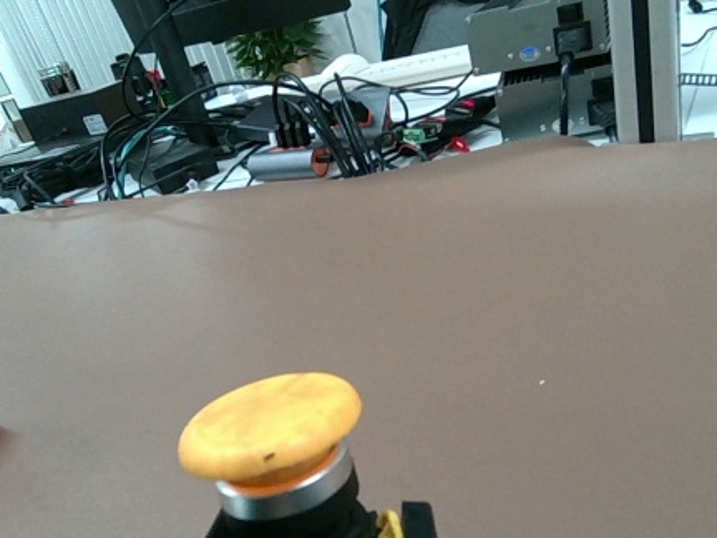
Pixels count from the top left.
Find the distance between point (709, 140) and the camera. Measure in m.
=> 0.455
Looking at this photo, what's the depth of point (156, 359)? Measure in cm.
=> 40.3
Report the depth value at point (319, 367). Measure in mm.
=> 341
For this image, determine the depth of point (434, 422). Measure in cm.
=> 27.6
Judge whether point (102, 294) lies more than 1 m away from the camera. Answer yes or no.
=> No.
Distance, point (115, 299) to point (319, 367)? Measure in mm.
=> 249
